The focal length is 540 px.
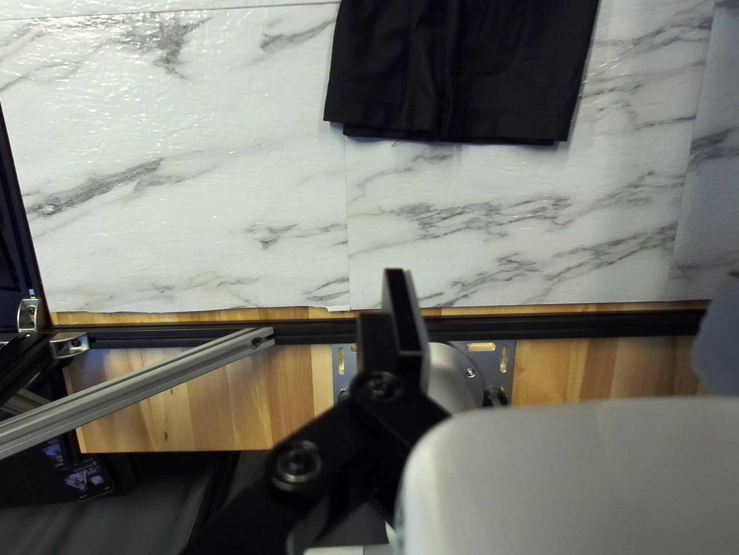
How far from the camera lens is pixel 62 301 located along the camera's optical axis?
1.722 ft

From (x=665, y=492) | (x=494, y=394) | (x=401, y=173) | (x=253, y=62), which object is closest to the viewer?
(x=665, y=492)

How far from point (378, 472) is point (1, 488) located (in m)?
1.16

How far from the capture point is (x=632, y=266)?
0.54 m

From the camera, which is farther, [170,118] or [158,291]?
[158,291]

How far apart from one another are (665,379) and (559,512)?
59.7 centimetres

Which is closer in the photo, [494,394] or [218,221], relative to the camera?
[218,221]

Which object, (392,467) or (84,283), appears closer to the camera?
(392,467)

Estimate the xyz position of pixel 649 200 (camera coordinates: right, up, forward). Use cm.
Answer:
(25.6, 7.1, 51.5)

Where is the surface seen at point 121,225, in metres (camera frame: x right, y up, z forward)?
(-0.237, 0.049, 0.502)

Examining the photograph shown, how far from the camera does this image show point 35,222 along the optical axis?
1.631 feet

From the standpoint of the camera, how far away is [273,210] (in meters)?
0.50

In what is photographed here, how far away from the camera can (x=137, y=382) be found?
438 millimetres

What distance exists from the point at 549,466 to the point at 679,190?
521 mm

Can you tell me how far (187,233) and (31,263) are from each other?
0.16m

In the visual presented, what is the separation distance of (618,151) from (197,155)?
377 millimetres

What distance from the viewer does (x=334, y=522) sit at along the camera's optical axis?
3.95 inches

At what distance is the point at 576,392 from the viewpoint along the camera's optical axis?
1.926 feet

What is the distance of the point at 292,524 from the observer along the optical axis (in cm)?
8.7

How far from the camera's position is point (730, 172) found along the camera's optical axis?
0.51 m

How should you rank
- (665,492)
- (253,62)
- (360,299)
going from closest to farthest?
1. (665,492)
2. (253,62)
3. (360,299)

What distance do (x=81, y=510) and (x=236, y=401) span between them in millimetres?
635

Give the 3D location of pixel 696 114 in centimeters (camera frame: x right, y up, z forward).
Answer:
(28.2, 14.1, 49.2)
